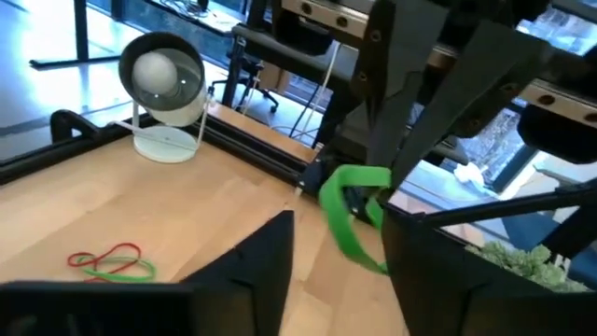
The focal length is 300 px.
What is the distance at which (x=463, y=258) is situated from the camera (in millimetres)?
69

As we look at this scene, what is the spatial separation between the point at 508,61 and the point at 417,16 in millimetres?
39

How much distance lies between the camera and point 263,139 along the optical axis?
2.208 feet

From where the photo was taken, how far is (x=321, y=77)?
0.88m

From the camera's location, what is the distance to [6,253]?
30.3cm

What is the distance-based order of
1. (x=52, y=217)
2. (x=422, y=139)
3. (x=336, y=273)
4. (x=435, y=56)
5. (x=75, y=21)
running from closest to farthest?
(x=422, y=139), (x=435, y=56), (x=52, y=217), (x=336, y=273), (x=75, y=21)

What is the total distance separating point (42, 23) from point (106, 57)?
78.2cm

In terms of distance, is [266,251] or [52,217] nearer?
[266,251]

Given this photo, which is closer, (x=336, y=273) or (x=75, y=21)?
(x=336, y=273)

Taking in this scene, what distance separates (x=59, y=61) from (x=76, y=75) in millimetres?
234

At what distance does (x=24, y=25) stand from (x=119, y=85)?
1.24 metres

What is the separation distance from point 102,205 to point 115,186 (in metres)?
0.04

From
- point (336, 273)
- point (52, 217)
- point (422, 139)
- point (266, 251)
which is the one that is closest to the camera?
point (266, 251)

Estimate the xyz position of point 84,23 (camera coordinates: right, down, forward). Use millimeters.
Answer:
(-1812, -1232, 2496)

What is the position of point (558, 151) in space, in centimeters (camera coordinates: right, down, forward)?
(13.5, -1.0, 15.7)

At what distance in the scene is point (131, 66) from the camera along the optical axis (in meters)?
0.41

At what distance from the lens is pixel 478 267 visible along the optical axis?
64 mm

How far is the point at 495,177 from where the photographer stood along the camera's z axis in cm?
313.9

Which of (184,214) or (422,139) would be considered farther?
(184,214)

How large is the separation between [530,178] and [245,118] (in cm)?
311.8

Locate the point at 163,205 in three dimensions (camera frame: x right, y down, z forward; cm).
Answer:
(-19.5, 4.9, 42.7)

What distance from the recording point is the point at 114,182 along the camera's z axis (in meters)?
0.43

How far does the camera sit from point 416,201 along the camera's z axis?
666mm
